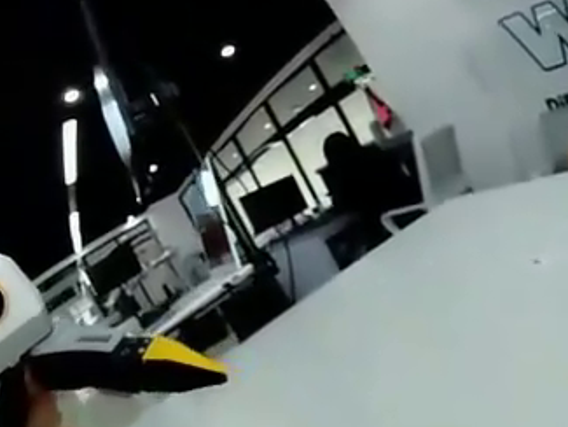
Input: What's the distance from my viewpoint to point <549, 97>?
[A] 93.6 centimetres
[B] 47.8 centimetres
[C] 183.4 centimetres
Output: [C]
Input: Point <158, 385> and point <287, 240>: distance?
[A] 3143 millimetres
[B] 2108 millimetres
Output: [B]
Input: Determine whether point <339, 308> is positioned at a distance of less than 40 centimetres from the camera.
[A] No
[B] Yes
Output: [A]
